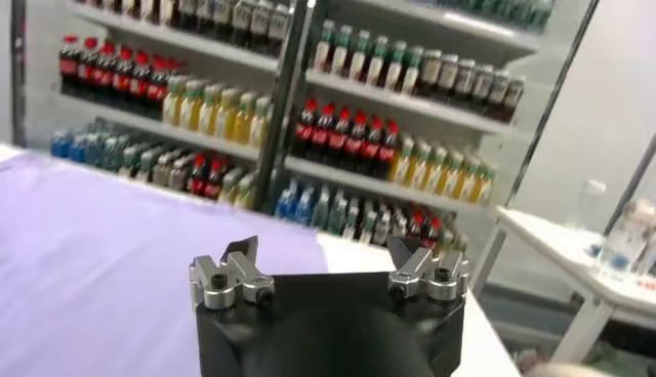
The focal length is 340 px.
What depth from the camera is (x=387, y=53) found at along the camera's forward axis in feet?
3.737

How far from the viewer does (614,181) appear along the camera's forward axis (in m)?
2.044

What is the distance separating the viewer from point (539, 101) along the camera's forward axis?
1.331 meters

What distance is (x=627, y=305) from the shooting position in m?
0.716

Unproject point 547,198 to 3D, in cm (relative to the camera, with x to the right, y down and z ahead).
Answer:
(135.7, 3.6, 211.8)

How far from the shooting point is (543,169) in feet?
6.702

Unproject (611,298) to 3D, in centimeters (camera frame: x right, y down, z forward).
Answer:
(60.0, 22.8, 72.2)

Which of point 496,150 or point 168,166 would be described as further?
point 496,150

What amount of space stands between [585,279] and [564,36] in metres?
0.947

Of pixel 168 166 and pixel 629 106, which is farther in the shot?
pixel 629 106

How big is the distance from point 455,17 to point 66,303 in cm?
122.1

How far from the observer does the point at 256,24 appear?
3.687ft

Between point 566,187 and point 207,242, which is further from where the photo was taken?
point 566,187

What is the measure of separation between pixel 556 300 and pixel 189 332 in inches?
89.61

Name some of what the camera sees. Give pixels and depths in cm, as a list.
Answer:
- shirt [93, 247]: 33.0 cm

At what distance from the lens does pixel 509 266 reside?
1.957m

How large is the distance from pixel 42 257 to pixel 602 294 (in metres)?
0.986

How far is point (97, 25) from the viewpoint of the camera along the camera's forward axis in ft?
4.363
